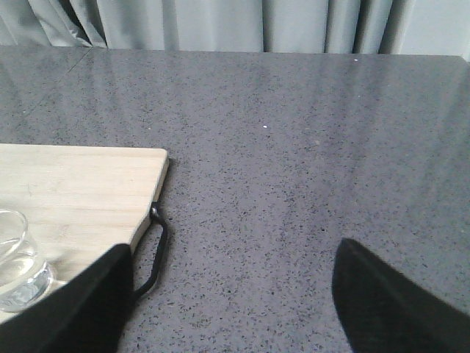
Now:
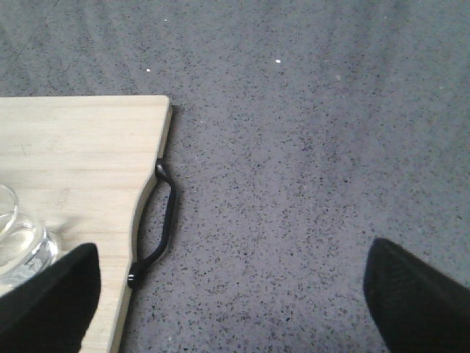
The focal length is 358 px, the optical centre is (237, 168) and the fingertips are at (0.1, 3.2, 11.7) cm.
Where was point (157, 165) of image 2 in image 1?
[152, 208]
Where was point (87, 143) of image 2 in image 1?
[88, 186]
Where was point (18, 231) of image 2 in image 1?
[19, 258]
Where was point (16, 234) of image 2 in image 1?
[16, 261]
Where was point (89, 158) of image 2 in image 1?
[90, 199]
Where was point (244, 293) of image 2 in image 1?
[227, 327]
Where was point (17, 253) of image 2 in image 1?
[14, 278]
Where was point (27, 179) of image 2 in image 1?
[30, 215]
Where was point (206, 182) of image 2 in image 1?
[196, 225]
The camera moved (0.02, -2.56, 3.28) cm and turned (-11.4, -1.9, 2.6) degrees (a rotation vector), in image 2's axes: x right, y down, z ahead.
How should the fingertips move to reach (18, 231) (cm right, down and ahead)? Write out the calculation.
Same point in image 1: (19, 258)
Lens distortion: small
With the camera's turn undone = (19, 258) rotated by (11.4, 1.9, -2.6) degrees = (44, 193)
Shift in y = 193 - 231 = -38 px
Pixels from centre = 193 - 168 = 25 px
Depth = (focal length · move down - pixels from centre · move ahead) / shift = (358 · (-2.56) - 25 · 3.28) / (-38) = (-916.48 - 82) / (-38) = -998.48 / (-38) = 26.3 cm
Right of the camera ≈ -15.9 cm
Down from the camera ≈ 4.5 cm
From the fingertips = (right, down, depth) - fingertips = (-15.9, 4.5, 26.3) - (0.1, 3.2, 11.7) = (-16.0, 1.3, 14.6) cm
Between the fingers? no
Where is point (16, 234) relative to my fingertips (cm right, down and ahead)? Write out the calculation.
Same point in image 1: (16, 261)
Lens distortion: small
With the camera's turn undone = (16, 261) rotated by (11.4, 1.9, -2.6) degrees = (42, 196)
Shift in y = 196 - 234 = -38 px
Pixels from centre = 196 - 168 = 28 px
Depth = (focal length · move down - pixels from centre · move ahead) / shift = (358 · (-2.56) - 28 · 3.28) / (-38) = (-916.48 - 91.84) / (-38) = -1008.32 / (-38) = 26.5 cm
Right of the camera ≈ -16.1 cm
Down from the camera ≈ 4.8 cm
From the fingertips = (right, down, depth) - fingertips = (-16.1, 4.8, 26.5) - (0.1, 3.2, 11.7) = (-16.2, 1.6, 14.8) cm
Between the fingers? no
